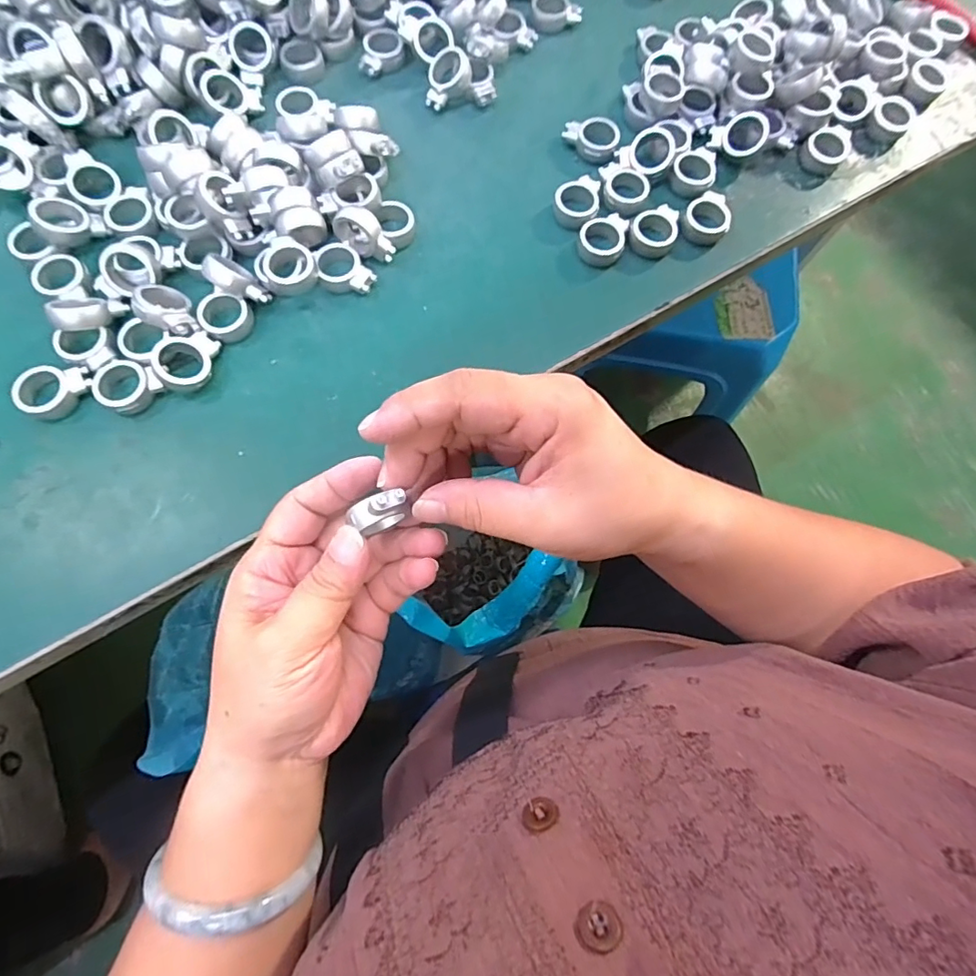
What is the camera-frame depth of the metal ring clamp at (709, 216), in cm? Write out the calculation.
Opposite edges: (706, 191), (706, 247)
True size across the view ≈ 3.2 cm
Size in pixels = 247 - 191 = 56 px
Focal length ≈ 520 px
Depth = focal length · true size / size in pixels = 520 · 3.2 / 56 = 29.7 cm
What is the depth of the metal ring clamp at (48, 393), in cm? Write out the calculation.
Opposite edges: (10, 390), (87, 390)
True size across the view ≈ 3.8 cm
Size in pixels = 87 - 10 = 77 px
Depth = focal length · true size / size in pixels = 520 · 3.8 / 77 = 25.7 cm
